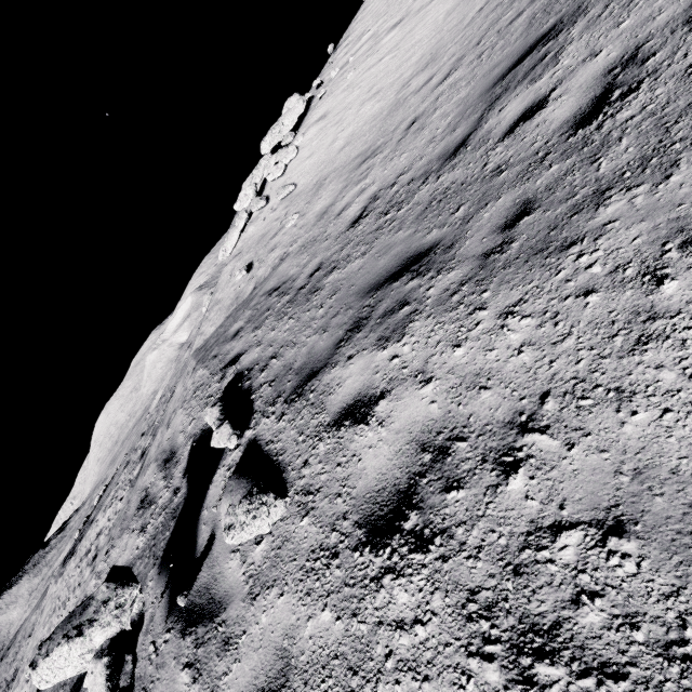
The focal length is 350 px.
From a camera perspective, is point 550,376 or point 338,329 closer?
point 550,376

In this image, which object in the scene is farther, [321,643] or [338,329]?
[338,329]

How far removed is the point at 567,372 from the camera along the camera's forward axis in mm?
2002

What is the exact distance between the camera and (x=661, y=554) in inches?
53.7

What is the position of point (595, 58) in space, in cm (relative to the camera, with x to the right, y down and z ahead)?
(269, -309, 373)

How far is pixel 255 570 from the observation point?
2.98 meters

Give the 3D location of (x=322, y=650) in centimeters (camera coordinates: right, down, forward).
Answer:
(-14, 189, 215)

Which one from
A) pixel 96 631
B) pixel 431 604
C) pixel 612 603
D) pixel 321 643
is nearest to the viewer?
pixel 612 603

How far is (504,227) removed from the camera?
322 cm

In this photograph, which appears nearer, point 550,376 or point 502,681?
point 502,681

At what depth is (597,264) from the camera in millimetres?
2227

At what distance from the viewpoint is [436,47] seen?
9797mm

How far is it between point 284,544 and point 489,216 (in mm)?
3639

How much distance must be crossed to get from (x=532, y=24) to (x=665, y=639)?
8.04 m

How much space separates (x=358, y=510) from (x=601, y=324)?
2.01 meters

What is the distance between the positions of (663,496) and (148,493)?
7.70 meters

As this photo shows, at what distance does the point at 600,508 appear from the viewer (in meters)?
1.57

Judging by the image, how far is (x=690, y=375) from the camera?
5.22 feet

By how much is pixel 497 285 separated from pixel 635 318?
1006mm

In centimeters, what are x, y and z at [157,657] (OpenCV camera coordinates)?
(-178, 295, 327)

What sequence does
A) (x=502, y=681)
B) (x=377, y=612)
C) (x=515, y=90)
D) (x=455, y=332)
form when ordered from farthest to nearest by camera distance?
(x=515, y=90) > (x=455, y=332) > (x=377, y=612) > (x=502, y=681)

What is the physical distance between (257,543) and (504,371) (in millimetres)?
2624

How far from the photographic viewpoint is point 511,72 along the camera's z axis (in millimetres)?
5238
